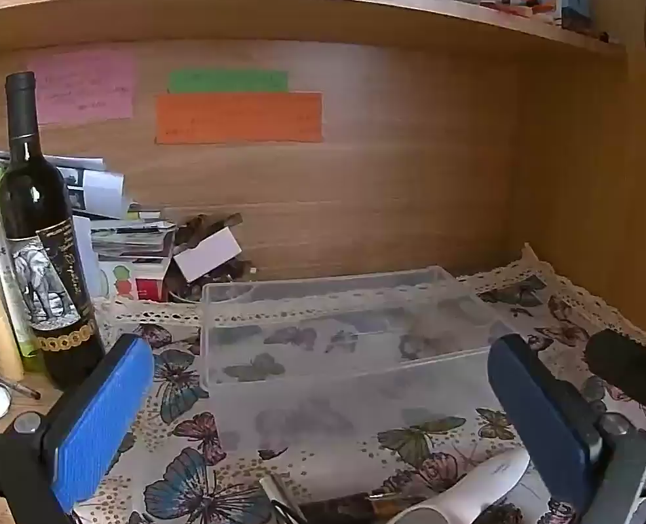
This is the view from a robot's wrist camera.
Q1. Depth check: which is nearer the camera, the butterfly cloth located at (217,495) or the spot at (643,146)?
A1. the butterfly cloth located at (217,495)

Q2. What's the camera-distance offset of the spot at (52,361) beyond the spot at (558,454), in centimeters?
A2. 23.3 centimetres

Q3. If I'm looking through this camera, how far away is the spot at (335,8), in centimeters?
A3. 27.3 centimetres

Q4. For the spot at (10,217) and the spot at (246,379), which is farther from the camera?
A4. the spot at (246,379)

